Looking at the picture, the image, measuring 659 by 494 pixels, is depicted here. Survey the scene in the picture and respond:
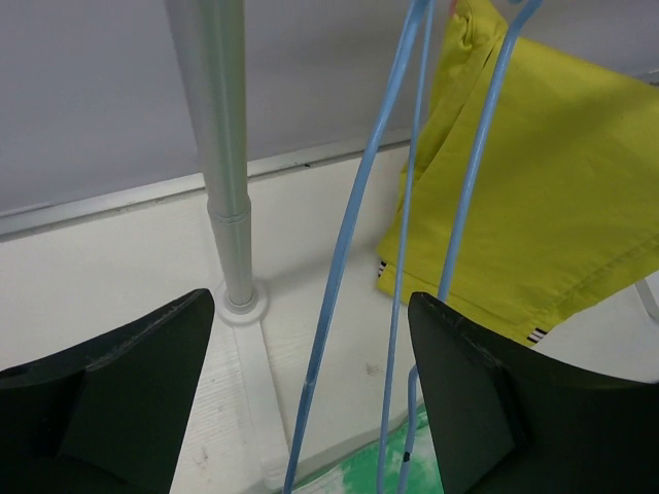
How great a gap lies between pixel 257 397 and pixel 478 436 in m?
0.353

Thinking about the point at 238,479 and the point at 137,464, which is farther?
the point at 238,479

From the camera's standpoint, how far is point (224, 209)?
0.645 feet

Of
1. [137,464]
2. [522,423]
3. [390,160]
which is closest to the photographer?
[522,423]

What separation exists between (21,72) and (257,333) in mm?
299

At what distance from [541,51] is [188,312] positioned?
299 millimetres

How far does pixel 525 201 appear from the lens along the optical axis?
35.3 centimetres

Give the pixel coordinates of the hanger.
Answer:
(340, 257)

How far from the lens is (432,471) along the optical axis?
0.401 m

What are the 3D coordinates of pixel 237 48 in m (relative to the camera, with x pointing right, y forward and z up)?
(-0.023, 0.106, 0.054)

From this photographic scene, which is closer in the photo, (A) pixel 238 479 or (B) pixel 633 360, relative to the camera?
(A) pixel 238 479

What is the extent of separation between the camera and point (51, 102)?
0.333 metres

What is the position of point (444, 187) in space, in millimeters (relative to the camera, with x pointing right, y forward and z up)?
(111, 375, 61)

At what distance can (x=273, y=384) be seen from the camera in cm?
41.2

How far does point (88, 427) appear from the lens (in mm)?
73

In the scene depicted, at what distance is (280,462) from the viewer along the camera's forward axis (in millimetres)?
389

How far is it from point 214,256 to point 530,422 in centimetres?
43.1

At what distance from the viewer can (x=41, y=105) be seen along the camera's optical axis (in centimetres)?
33.2
